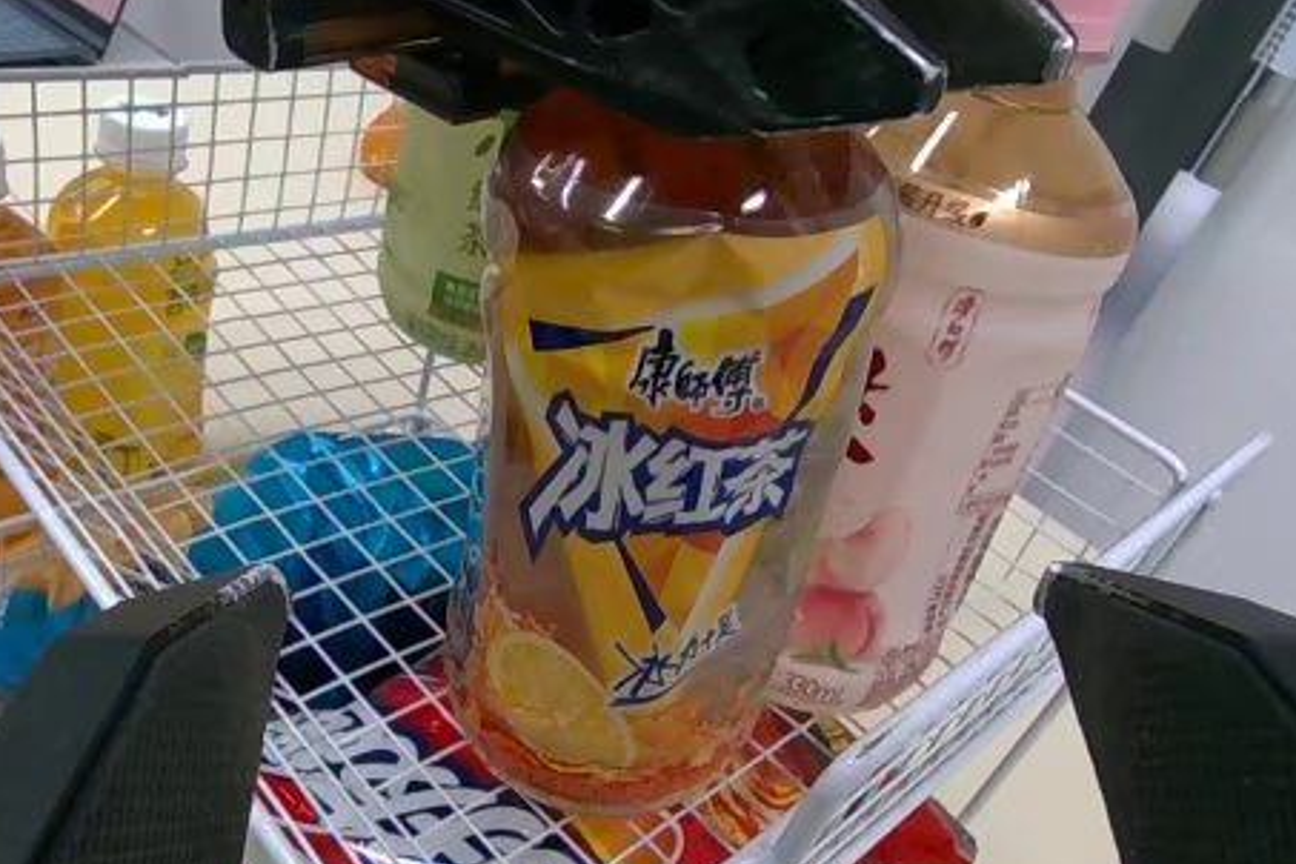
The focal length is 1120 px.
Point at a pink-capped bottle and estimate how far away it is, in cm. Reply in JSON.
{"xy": [1017, 204], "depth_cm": 20.0}
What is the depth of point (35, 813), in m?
0.06
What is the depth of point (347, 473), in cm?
32.7
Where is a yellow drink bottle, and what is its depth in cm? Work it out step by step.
Position in the image: (138, 313)
Edges: (60, 293), (211, 282)
Size in the image = sqrt((211 - 60)**2 + (293 - 282)**2) = 151 px
Actual size ~ 5.3 cm
Depth = focal length * actual size / size in the image = 1120 * 5.3 / 151 = 39.3 cm
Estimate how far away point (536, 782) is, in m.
0.22
